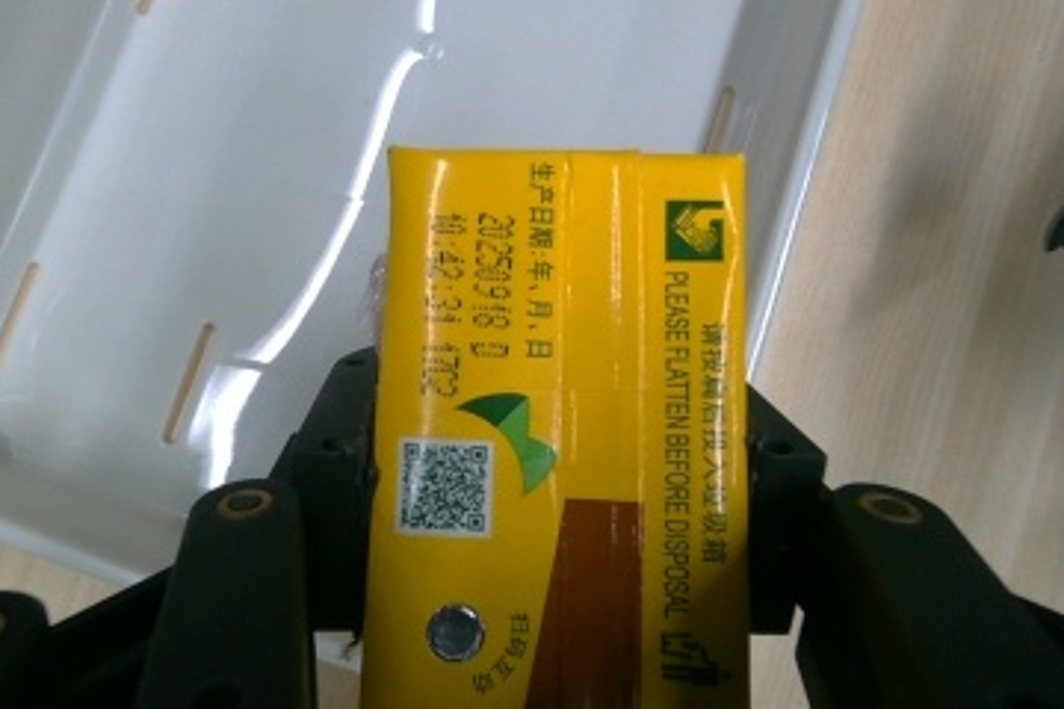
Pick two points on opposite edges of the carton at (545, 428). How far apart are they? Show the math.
True size ≈ 4.2 cm
Endpoints: (376, 428), (746, 428)
Apparent size = 746 - 376 = 370 px
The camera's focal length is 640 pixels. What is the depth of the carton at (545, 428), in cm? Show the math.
Distance from the camera = focal length · true size / apparent size = 640 · 4.2 / 370 = 7.3 cm
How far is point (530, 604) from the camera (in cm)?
6.9
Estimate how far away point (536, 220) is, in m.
0.073
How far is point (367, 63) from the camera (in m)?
0.192
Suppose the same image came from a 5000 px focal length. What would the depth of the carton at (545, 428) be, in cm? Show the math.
Distance from the camera = focal length · true size / apparent size = 5000 · 4.2 / 370 = 56.8 cm
